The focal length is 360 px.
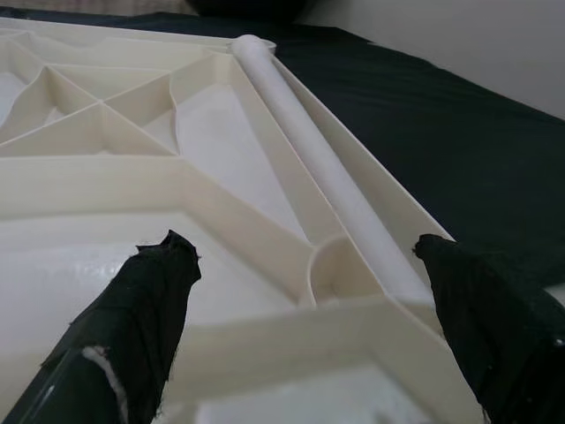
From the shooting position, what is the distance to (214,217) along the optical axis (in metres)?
0.197

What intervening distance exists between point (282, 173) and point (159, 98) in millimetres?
145

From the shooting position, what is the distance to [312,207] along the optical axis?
0.208 meters

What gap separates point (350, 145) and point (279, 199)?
0.242 feet

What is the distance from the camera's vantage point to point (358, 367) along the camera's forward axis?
0.143m

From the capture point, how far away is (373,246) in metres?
0.180

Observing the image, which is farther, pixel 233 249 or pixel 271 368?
pixel 233 249

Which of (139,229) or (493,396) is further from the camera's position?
(139,229)

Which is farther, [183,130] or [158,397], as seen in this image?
[183,130]

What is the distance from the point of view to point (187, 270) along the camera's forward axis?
97 mm

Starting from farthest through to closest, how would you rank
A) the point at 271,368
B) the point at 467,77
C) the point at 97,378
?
the point at 467,77, the point at 271,368, the point at 97,378

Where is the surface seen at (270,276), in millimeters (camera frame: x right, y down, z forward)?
(-7, 32, 177)

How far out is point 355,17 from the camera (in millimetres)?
806

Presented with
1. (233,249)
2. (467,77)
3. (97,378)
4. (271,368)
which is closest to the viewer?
(97,378)

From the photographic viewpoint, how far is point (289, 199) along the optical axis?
0.757 ft

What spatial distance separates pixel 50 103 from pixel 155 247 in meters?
0.269

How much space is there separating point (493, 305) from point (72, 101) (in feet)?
1.026

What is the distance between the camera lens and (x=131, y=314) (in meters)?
0.063

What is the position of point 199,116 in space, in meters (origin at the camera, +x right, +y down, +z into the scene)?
(-0.074, -0.083, 0.310)

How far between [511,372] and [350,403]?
0.080 m

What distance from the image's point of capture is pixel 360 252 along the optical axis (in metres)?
0.172

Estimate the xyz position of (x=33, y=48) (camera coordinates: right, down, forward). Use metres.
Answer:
(-0.255, -0.165, 0.359)

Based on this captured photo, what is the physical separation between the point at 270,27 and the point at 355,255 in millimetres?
715
